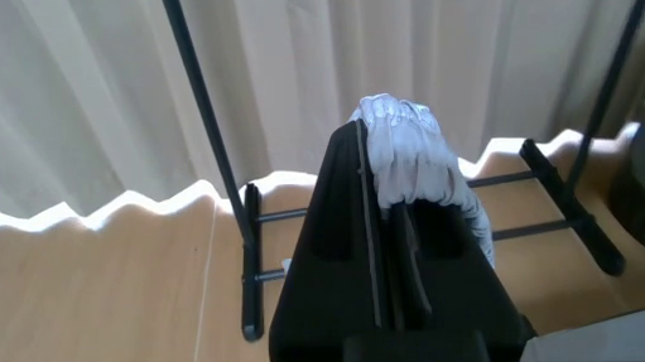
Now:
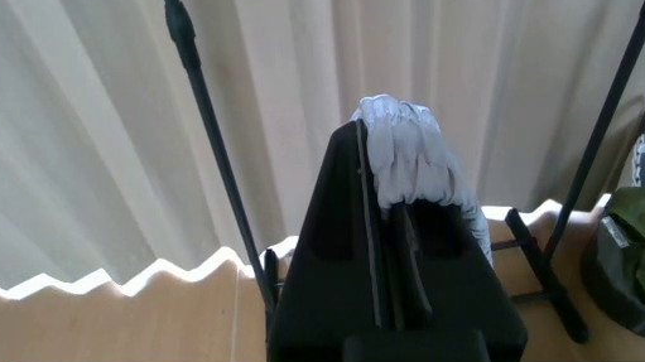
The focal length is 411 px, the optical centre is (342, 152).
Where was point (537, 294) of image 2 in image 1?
[559, 223]
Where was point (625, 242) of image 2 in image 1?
out of view
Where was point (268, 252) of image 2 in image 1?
[249, 187]
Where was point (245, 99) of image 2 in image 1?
out of view
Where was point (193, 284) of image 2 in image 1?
[164, 217]
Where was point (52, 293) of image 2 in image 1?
[5, 232]
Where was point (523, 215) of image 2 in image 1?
[539, 145]
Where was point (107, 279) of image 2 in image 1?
[69, 214]
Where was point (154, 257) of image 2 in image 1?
[122, 188]
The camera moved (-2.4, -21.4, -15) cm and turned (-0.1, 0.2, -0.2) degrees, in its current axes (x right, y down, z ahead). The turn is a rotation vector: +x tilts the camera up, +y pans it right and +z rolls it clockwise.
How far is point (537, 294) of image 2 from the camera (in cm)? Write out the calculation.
Same point in image 1: (559, 223)
Lens distortion: small
Corrected for the turn = (559, 223) rotated by (0.1, -0.2, 0.2) degrees = (557, 223)
Disparity in y = 223 − 294 = -71 px
Pixels from centre = 223 − 152 = 71 px
Depth = (focal length × move down − pixels from centre × move ahead) / disparity = (411 × (-21.4) − 71 × (-15)) / (-71) = (-8795.4 − (-1065)) / (-71) = -7730.4 / (-71) = 108.9 cm
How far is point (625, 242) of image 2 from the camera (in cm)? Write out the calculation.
Same point in image 1: out of view, so can't triangulate
Depth by eye ≈ 76.1 cm
